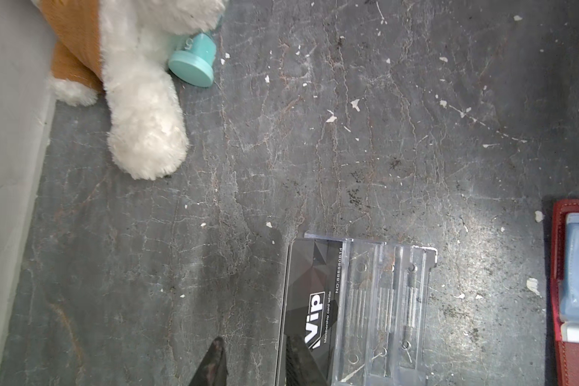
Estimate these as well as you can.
Prompt: What side-to-side motion aligns the claw with the black Vip card located at column 310, row 302? Tell me briefly.
Response: Should be 1.2 in to the right.

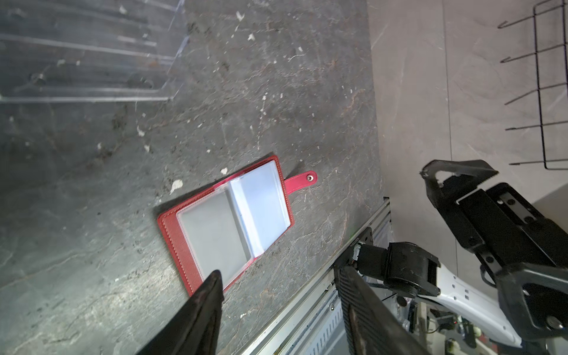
Prompt: What side-to-side motion aligns the claw with the red cover located at column 168, row 223? Tell me briefly.
Response: Should be 3.9 in to the left.

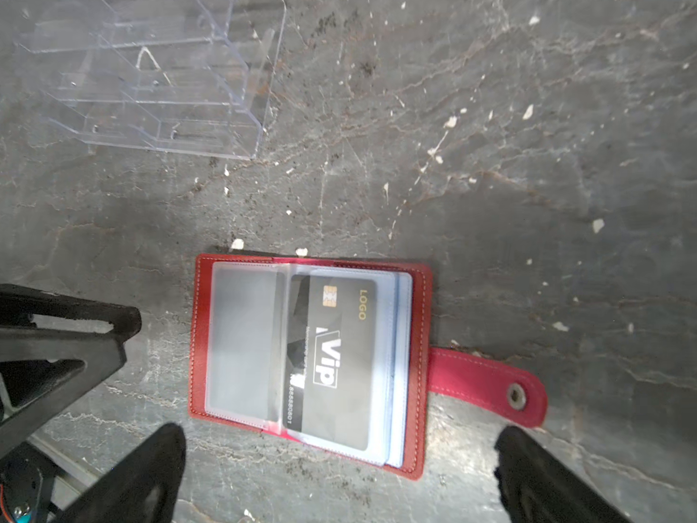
Prompt: What side-to-side motion aligns the claw with the red card holder located at column 417, row 392? Tell me briefly.
Response: Should be 1.6 in to the right.

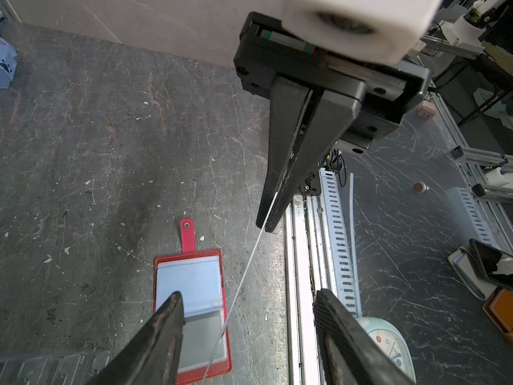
Prompt: What side-to-side motion aligns the claw with the red cover located at column 221, row 368? Tell me briefly.
Response: Should be 1.6 in to the left.

